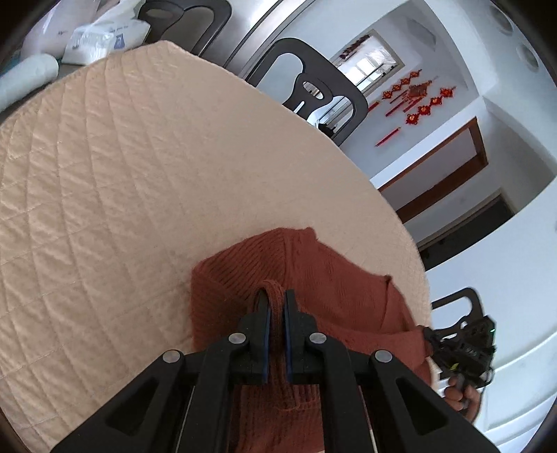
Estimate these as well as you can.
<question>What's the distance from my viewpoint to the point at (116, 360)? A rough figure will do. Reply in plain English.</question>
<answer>From where the picture was taken, the point at (116, 360) is about 8 cm away.</answer>
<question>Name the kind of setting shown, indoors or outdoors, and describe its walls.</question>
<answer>indoors, with white walls</answer>
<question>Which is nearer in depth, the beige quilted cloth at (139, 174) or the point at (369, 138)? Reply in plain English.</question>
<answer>Comparing the beige quilted cloth at (139, 174) and the point at (369, 138), the smaller distance from the camera belongs to the beige quilted cloth at (139, 174).</answer>
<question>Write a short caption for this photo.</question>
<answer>Robot grippers handling a reddish-brown garment</answer>
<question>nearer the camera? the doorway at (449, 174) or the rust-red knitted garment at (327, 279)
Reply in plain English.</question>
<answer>Between the doorway at (449, 174) and the rust-red knitted garment at (327, 279), the one more in the foreground is the rust-red knitted garment.</answer>
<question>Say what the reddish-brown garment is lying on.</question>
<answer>a beige quilted cover</answer>
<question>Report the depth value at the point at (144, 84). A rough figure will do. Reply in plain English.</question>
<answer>The picture puts the point at (144, 84) at a depth of 18 cm.</answer>
